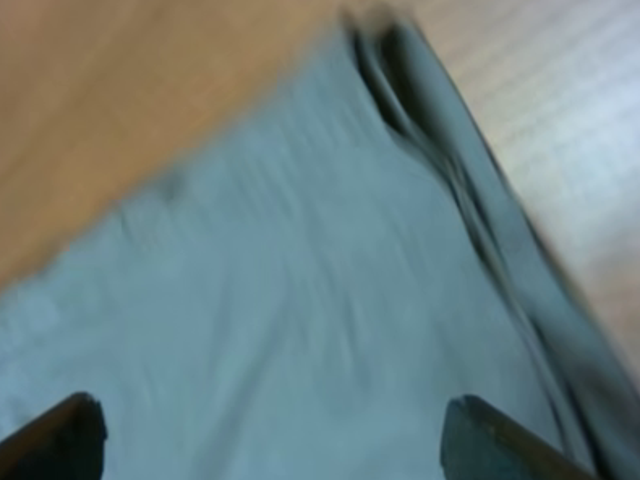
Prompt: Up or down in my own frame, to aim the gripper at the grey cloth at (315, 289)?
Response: Down.

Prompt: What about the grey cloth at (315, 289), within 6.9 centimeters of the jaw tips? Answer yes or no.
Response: No.

